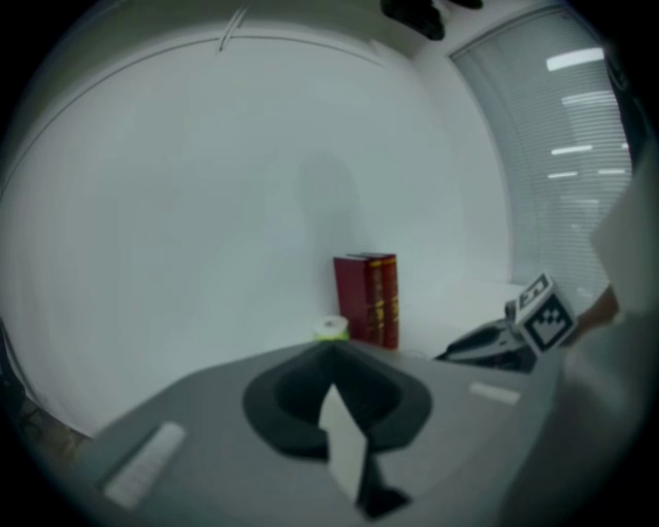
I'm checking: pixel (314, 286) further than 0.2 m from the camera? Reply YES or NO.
YES

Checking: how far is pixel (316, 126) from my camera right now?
0.43 m

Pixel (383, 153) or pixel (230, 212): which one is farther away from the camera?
pixel (383, 153)

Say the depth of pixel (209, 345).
0.36 m

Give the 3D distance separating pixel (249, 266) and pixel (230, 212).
0.16 m

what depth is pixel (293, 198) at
0.43 m

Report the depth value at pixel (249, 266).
0.40 m

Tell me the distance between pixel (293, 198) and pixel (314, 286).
0.27 m

